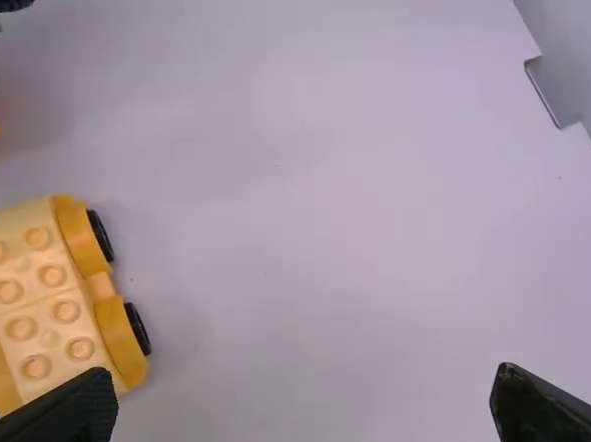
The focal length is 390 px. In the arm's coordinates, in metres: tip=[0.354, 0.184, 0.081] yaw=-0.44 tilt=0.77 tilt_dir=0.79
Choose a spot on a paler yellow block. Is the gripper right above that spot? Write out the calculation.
Paler yellow block: at (56, 320)
Going straight down, the gripper lands at: (234, 368)
Error right in the picture ≈ -0.076 m
Error up in the picture ≈ 0.021 m
Picture right, in the arm's axes = (cos(yaw), sin(yaw)) = (cos(-0.44), sin(-0.44)) = (0.905, -0.426)
Picture up, in the arm's axes = (-sin(yaw), cos(yaw)) = (0.426, 0.905)
Move = error right · picture right + error up · picture up = -0.076 · (0.905, -0.426) + 0.021 · (0.426, 0.905) = (-0.060, 0.051) m
New position = tip + move = (0.354, 0.184) + (-0.060, 0.051) = (0.294, 0.235) m
Distance to move = √((-0.060)² + 0.051²) = 0.079 m
Lined up (within 0.02 m)? 0.079 ≥ 0.02, so no
